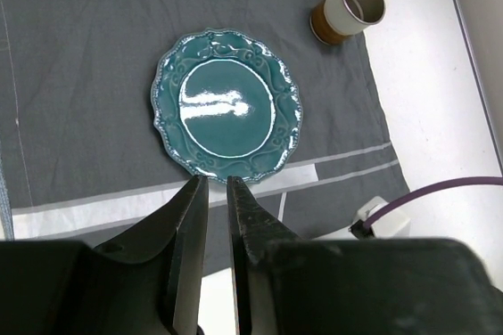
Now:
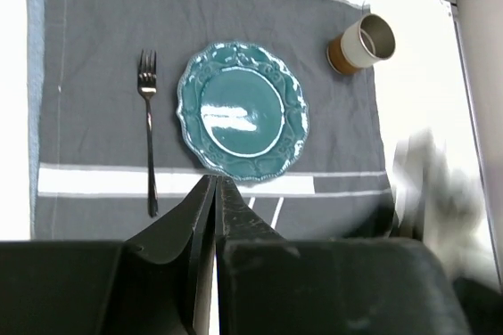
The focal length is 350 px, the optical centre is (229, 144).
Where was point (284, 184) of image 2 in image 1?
[285, 178]
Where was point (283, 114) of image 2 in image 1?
[272, 102]
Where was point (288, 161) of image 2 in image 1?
[285, 153]
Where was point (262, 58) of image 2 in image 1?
[240, 43]
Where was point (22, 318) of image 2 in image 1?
on the gripper
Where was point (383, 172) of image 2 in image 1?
[388, 143]
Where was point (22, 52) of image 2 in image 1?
out of view
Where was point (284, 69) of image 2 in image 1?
[266, 52]
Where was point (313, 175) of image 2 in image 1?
[314, 162]
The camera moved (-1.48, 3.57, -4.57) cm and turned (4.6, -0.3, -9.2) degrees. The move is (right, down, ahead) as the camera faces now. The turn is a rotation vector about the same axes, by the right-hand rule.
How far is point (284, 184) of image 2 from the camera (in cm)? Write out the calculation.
Match in image 1: (285, 178)
Lens distortion: small
With the camera's turn undone = (285, 178) rotated by (-4.6, 0.3, 9.2) degrees = (279, 215)
Shift in y = 215 − 184 = 31 px
Pixels from centre = 215 − 144 = 71 px
Depth = (focal length × move down − pixels from centre × move ahead) ÷ shift = (350 × 3.57 − 71 × (-4.57)) ÷ 31 = (1249.5 − (-324.47)) ÷ 31 = 1573.97 ÷ 31 = 50.8 cm
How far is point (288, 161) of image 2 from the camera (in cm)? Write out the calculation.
Match in image 1: (285, 153)
Lens distortion: small
With the camera's turn undone = (285, 153) rotated by (-4.6, 0.3, 9.2) degrees = (283, 190)
Shift in y = 190 − 161 = 29 px
Pixels from centre = 190 − 144 = 46 px
Depth = (focal length × move down − pixels from centre × move ahead) ÷ shift = (350 × 3.57 − 46 × (-4.57)) ÷ 29 = (1249.5 − (-210.22)) ÷ 29 = 1459.72 ÷ 29 = 50.3 cm
